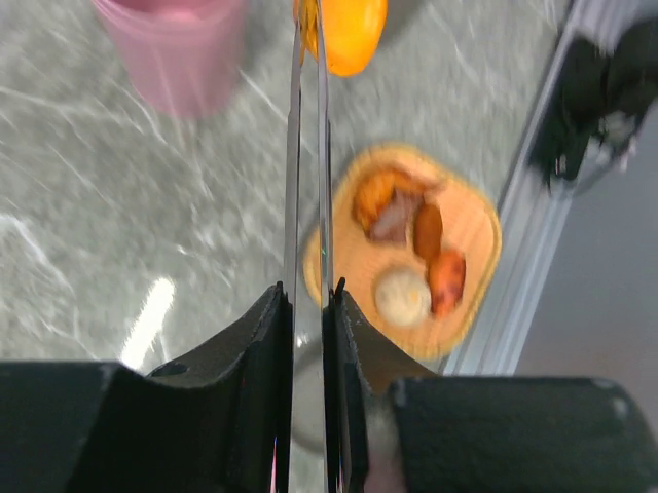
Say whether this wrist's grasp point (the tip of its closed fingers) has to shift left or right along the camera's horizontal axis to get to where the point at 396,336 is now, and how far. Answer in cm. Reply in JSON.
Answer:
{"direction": "right", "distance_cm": 7.8}

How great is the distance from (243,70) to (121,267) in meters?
0.230

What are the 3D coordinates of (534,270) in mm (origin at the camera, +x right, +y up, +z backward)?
(253, -26, -491)

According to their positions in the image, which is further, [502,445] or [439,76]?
[439,76]

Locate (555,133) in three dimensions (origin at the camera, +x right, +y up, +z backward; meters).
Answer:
(0.286, 0.146, -0.500)

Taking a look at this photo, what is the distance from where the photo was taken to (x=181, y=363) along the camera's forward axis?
3.15 inches

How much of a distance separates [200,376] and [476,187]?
1.518 feet

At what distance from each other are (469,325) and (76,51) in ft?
1.565

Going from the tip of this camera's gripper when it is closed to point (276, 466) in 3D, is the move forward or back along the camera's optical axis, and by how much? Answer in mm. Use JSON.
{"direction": "back", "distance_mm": 55}

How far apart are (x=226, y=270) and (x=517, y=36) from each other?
0.459m

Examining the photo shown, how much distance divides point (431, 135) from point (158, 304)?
0.346m

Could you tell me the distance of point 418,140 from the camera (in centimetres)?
46.0

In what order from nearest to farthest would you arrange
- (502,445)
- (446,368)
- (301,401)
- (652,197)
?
(502,445) → (301,401) → (446,368) → (652,197)

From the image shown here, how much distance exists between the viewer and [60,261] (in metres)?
0.361

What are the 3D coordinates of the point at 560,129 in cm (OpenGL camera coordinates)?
(29.3, 15.0, -50.0)

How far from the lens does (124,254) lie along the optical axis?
37.5cm

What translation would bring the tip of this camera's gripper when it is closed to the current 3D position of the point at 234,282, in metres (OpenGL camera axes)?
(-0.086, -0.016, -0.251)

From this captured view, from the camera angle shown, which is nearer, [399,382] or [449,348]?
[399,382]

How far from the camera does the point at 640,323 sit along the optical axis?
52.8 centimetres

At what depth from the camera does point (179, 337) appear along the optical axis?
15.13 inches

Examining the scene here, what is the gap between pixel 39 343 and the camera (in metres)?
0.354

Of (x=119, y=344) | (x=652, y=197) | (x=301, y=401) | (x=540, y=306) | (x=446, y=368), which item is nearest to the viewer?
(x=119, y=344)

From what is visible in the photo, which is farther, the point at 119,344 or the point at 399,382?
the point at 119,344

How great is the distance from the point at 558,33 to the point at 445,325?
1.356 ft

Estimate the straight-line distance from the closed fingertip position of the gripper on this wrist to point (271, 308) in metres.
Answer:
0.033

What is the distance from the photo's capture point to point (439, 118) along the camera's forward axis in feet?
1.536

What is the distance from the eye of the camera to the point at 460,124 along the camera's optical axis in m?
0.475
